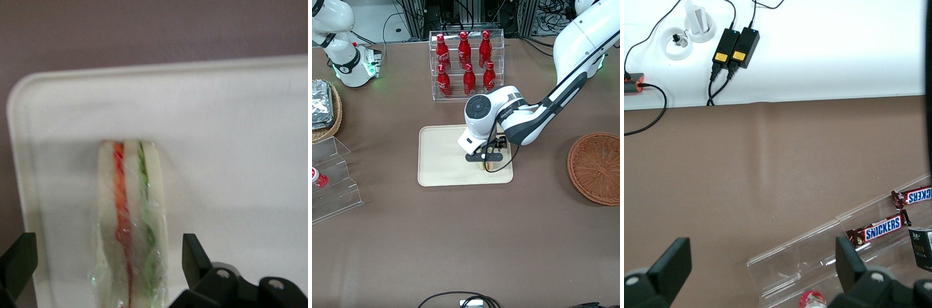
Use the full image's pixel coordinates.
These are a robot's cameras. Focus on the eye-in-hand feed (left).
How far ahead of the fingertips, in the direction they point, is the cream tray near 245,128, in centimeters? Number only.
5.5
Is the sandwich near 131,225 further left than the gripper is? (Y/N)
N
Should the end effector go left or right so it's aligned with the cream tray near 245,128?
right
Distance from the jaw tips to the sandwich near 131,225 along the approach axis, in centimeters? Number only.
0.6
